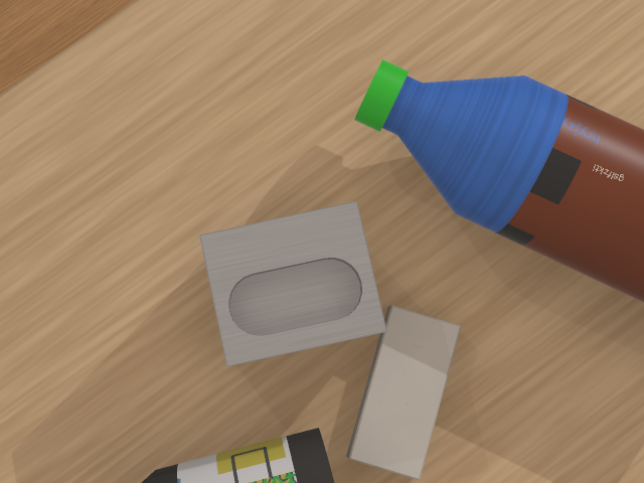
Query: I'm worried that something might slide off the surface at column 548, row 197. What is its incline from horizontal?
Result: 32 deg.
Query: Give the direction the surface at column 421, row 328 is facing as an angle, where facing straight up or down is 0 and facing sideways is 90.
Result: 0 deg.
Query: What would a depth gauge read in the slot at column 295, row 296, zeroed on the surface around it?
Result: 7 mm.
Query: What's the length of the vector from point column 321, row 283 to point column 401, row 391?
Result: 79 mm.
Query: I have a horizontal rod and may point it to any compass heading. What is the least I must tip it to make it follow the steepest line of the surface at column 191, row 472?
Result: 60 deg.
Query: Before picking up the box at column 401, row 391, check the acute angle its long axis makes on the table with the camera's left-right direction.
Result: 74 deg.
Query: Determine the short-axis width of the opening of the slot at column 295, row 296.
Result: 25 mm.
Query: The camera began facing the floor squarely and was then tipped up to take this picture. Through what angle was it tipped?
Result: 8 deg.
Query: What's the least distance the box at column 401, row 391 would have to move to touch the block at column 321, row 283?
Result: 5 mm.
